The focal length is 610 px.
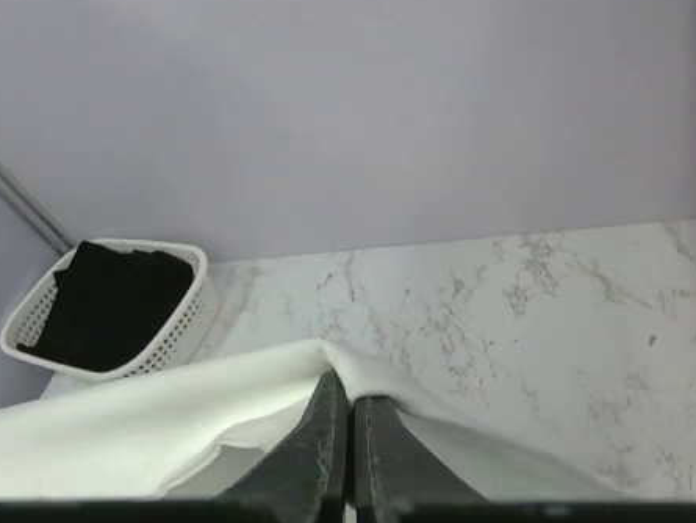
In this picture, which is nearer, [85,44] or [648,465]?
[648,465]

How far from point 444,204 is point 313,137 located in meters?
0.189

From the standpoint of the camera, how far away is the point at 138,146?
862 millimetres

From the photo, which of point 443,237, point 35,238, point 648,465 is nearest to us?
point 648,465

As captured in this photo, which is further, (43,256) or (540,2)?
(43,256)

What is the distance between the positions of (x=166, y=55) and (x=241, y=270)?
0.358 m

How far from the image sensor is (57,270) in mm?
1038

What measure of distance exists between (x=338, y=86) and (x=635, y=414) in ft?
1.543

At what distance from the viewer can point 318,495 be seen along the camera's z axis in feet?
0.249

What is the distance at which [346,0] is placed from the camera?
0.631m

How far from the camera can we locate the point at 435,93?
2.247ft

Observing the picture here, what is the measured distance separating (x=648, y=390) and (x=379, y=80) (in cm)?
43.2

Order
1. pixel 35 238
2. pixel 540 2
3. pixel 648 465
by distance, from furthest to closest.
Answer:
pixel 35 238
pixel 540 2
pixel 648 465

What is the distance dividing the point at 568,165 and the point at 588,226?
10.0cm

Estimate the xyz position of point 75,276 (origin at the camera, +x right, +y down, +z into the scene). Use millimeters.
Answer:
(-449, 25, 1017)

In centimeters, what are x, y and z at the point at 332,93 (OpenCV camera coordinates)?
(-1.7, -19.2, 71.9)

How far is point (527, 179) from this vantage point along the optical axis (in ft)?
2.420

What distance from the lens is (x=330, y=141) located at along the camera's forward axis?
77.0 centimetres

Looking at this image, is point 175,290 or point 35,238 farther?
point 35,238

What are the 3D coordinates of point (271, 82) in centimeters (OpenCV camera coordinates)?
(-8.8, -20.7, 72.6)

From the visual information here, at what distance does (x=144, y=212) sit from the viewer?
96.7 cm

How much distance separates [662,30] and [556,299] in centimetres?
29.8

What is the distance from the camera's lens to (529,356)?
0.672 metres
